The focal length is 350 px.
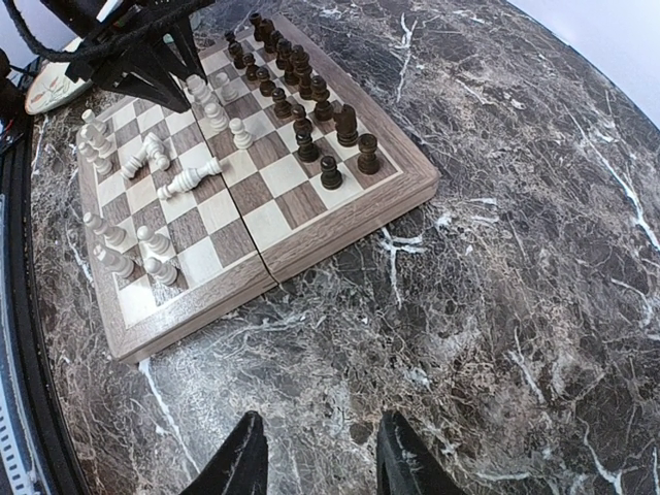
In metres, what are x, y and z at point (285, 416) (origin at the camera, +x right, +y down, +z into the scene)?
(-0.025, 0.117, 0.227)

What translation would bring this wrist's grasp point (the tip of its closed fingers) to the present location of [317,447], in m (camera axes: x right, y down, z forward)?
(-0.003, 0.084, 0.123)

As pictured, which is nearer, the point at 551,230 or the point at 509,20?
the point at 551,230

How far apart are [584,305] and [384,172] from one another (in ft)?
0.634

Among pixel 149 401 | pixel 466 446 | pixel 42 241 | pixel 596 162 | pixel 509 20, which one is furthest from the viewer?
pixel 509 20

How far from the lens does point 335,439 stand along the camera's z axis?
0.217 metres

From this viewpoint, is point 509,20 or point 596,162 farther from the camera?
point 509,20

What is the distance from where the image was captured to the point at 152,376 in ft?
0.815

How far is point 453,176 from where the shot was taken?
279mm

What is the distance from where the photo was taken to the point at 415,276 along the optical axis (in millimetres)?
253

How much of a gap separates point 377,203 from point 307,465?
0.626ft

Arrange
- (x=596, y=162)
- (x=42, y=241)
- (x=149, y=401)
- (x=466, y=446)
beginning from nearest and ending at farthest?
(x=466, y=446) → (x=149, y=401) → (x=596, y=162) → (x=42, y=241)

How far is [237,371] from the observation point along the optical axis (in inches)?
9.58

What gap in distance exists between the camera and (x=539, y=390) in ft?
0.682

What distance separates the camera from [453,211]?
26.8 centimetres

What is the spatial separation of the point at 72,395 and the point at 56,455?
67mm

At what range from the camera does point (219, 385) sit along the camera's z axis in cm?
24.1

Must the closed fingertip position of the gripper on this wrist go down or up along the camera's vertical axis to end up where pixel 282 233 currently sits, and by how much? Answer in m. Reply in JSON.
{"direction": "up", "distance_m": 0.063}

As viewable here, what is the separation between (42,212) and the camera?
33.4 cm

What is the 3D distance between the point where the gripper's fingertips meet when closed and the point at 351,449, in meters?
0.148

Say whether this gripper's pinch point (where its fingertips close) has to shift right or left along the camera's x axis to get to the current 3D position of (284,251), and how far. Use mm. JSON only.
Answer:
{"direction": "left", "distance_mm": 25}

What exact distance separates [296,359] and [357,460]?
0.084 m

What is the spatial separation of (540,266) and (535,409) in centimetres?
11.0

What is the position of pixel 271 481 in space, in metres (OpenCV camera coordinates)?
(-0.034, 0.163, 0.210)

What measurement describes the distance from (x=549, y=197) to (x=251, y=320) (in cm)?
26.8

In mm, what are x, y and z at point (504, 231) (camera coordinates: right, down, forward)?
(147, -14, 256)

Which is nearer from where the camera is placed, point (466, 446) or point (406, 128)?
point (466, 446)
